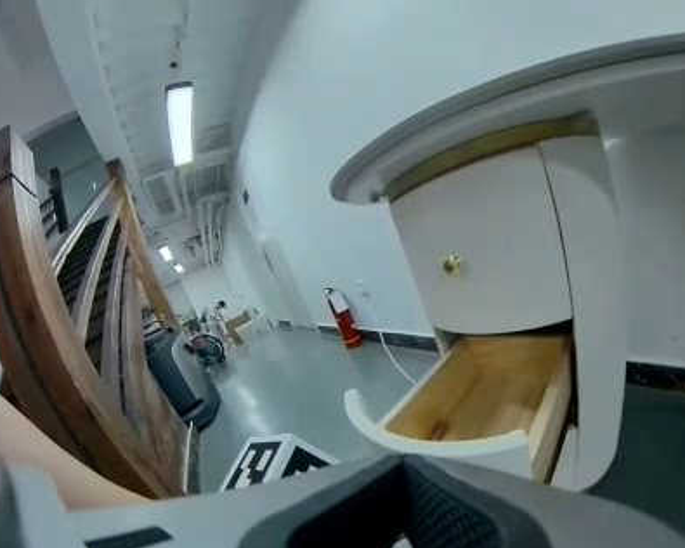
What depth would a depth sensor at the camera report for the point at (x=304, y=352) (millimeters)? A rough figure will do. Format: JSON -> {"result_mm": 2354}
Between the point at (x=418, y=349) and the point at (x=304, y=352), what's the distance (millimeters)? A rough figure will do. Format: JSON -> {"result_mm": 1262}
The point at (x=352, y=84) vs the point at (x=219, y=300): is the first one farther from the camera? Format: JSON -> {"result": false}
